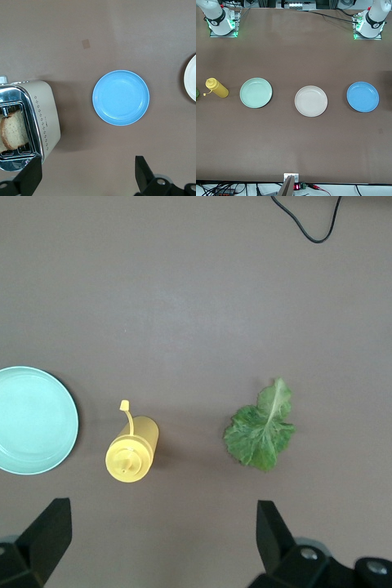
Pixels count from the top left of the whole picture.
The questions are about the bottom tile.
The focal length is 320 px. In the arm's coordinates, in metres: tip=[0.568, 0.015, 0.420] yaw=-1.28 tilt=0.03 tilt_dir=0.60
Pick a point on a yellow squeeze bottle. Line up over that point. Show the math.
Yellow squeeze bottle: pixel (131, 450)
Going straight down, the gripper lands at: (182, 407)
Error right in the picture ≈ -0.065 m
Error up in the picture ≈ -0.035 m
Picture right, in the arm's axes = (cos(yaw), sin(yaw)) = (cos(-1.28), sin(-1.28)) = (0.287, -0.958)
Picture up, in the arm's axes = (-sin(yaw), cos(yaw)) = (0.958, 0.287)
Move = error right * picture right + error up * picture up = -0.065 * (0.287, -0.958) + (-0.035) * (0.958, 0.287) = (-0.052, 0.052) m
Target = tip + move = (0.568, 0.015) + (-0.052, 0.052) = (0.516, 0.067) m
Distance to move = sqrt((-0.052)^2 + 0.052^2) = 0.074 m
Lined up before moving (within 0.02 m)? 0.074 >= 0.02, so no
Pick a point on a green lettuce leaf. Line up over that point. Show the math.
Green lettuce leaf: pixel (261, 433)
Going straight down, the gripper lands at: (182, 407)
Error right in the picture ≈ 0.142 m
Error up in the picture ≈ -0.048 m
Picture right, in the arm's axes = (cos(yaw), sin(yaw)) = (cos(-1.28), sin(-1.28)) = (0.287, -0.958)
Picture up, in the arm's axes = (-sin(yaw), cos(yaw)) = (0.958, 0.287)
Move = error right * picture right + error up * picture up = 0.142 * (0.287, -0.958) + (-0.048) * (0.958, 0.287) = (-0.005, -0.150) m
Target = tip + move = (0.568, 0.015) + (-0.005, -0.150) = (0.563, -0.135) m
Distance to move = sqrt((-0.005)^2 + (-0.150)^2) = 0.150 m
Lined up before moving (within 0.02 m)? 0.150 >= 0.02, so no
